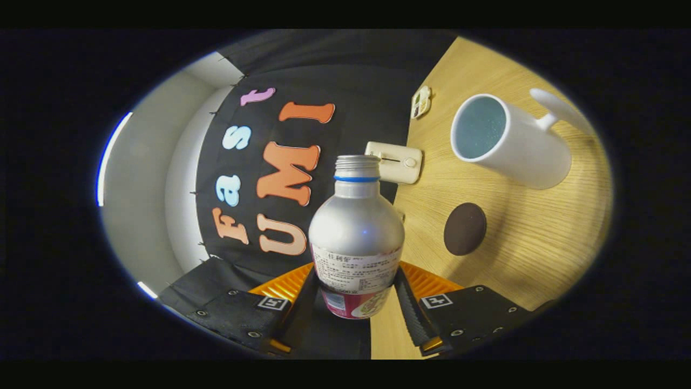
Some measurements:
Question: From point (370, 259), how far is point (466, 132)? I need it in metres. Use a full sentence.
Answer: The distance of point (370, 259) from point (466, 132) is about 0.166 m.

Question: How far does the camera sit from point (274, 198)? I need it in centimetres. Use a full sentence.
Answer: The camera sees point (274, 198) at a depth of 84.3 cm.

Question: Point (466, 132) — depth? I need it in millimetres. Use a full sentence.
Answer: Seen from the camera, point (466, 132) lies at a depth of 139 mm.

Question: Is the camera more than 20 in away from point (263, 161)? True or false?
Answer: true

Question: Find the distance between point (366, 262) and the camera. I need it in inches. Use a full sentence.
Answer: The camera sees point (366, 262) at a depth of 3.8 in.

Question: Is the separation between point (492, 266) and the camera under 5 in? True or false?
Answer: false

